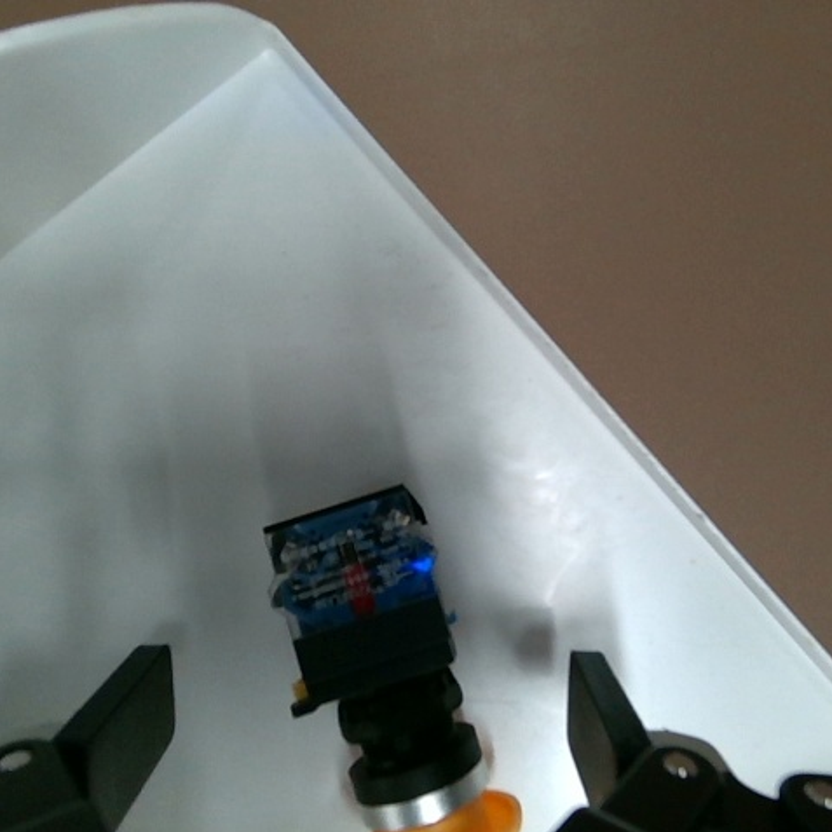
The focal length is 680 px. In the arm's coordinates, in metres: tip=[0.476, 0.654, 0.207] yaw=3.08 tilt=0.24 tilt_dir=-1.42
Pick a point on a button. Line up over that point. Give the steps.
Button: at (361, 592)
Spot straight below the gripper: (376, 667)
Gap right in the image: about -0.001 m
Gap up in the image: about 0.021 m
Image right, in the arm's axes = (cos(yaw), sin(yaw)) = (cos(3.08), sin(3.08)) = (-0.998, 0.062)
Image up, in the arm's axes = (-sin(yaw), cos(yaw)) = (-0.062, -0.998)
Move = gap right * image right + gap up * image up = -0.001 * (-0.998, 0.062) + 0.021 * (-0.062, -0.998) = (0.000, -0.021) m
New position = tip + move = (0.476, 0.654) + (0.000, -0.021) = (0.476, 0.633) m
Length of the move = sqrt(0.000^2 + (-0.021)^2) = 0.021 m
Lined up before moving (within 0.02 m)? 0.021 >= 0.02, so no
